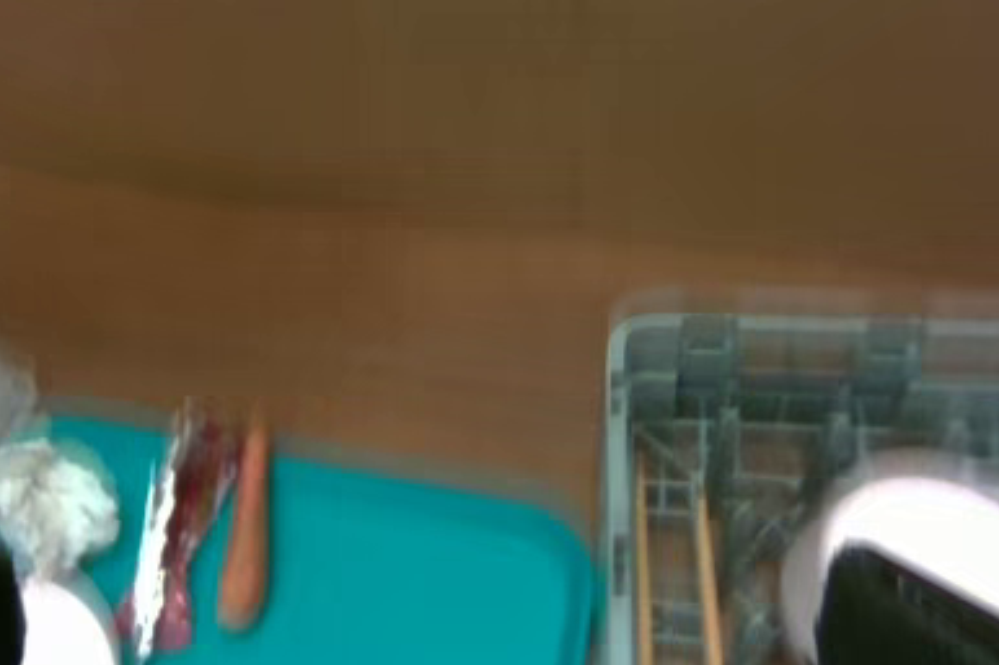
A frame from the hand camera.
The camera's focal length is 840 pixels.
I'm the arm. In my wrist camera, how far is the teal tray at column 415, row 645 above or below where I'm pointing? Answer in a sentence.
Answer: On the wrist cam picture, the teal tray is away from where the fingers aim, vertically, by 11.8 in down.
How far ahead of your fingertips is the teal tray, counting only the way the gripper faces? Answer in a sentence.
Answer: The forward distance from the fingertips along the gripper's axis to the teal tray is 10.2 in.
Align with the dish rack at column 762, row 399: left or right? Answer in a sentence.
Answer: Aligning the TCP with the dish rack requires a shift to the right.
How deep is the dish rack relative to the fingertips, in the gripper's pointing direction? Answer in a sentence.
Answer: The dish rack lies ahead of the gripper tips, along the gripper axis, by 13.5 in.
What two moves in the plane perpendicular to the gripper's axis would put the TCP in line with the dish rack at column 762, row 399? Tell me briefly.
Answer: Move 7.8 in right and 7.7 in down.
